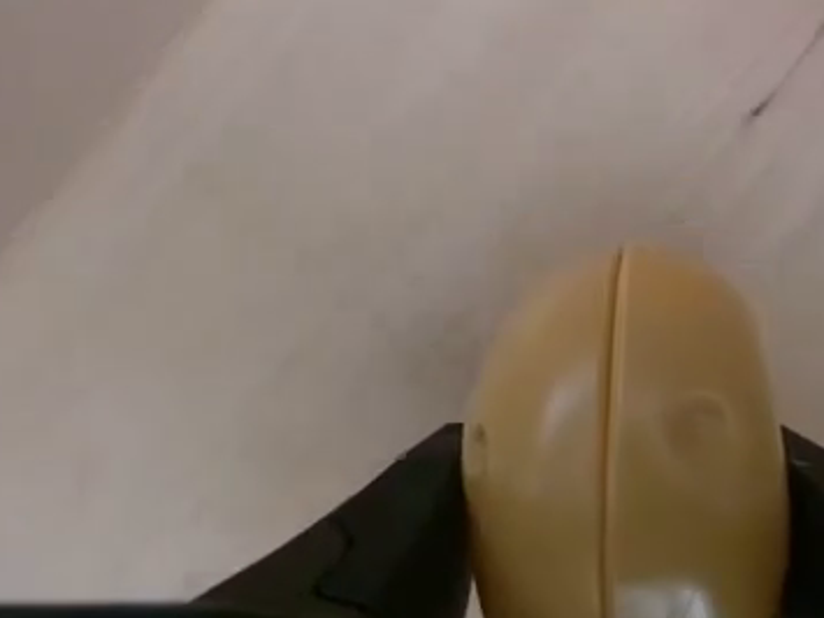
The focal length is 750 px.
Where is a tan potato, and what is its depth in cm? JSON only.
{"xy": [623, 463], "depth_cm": 7.1}
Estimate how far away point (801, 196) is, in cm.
10.5
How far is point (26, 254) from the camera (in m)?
0.101
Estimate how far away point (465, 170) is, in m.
0.104
